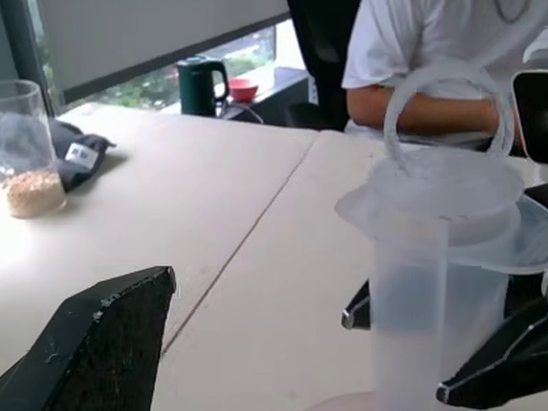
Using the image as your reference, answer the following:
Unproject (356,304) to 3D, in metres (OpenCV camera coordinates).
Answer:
(0.030, 0.037, 0.196)

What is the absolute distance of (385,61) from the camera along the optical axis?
0.991 meters

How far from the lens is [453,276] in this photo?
5.32 inches

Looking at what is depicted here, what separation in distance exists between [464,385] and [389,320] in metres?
0.027

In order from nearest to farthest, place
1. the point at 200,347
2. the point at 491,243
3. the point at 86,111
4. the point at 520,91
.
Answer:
the point at 491,243 < the point at 520,91 < the point at 200,347 < the point at 86,111

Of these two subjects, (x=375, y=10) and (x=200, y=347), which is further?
(x=375, y=10)

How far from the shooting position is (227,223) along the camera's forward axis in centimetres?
53.9

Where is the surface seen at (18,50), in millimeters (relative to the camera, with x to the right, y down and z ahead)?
(-433, -262, 955)

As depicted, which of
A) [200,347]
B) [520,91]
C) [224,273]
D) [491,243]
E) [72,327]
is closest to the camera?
[72,327]

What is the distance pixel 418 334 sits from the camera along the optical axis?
14.5cm

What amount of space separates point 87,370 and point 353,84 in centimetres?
100.6

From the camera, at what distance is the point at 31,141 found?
522mm

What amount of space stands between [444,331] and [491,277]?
1.9 cm

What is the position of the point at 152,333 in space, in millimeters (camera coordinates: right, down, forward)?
(-20, 22, 90)

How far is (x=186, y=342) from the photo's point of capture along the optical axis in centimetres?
39.0

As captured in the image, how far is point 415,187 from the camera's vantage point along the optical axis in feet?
0.462

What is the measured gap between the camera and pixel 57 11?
0.994m

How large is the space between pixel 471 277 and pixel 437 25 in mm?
924

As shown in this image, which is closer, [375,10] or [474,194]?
[474,194]

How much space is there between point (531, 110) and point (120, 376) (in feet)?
0.562

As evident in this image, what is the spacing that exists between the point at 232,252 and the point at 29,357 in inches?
16.75

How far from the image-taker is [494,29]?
0.961 meters
